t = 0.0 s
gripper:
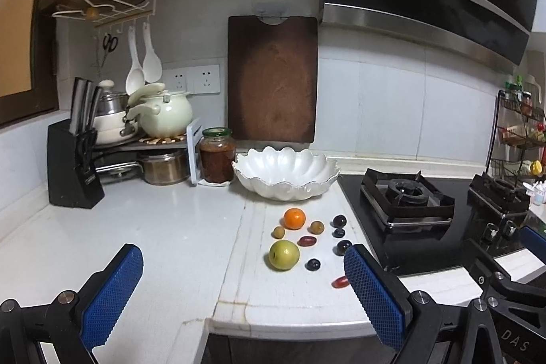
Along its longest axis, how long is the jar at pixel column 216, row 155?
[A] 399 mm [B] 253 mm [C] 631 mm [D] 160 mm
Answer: D
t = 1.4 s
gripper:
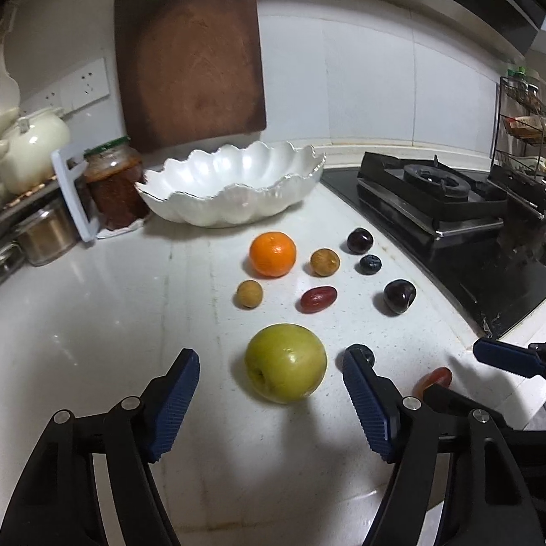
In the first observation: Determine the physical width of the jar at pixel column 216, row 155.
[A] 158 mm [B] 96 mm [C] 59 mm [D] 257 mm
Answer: B
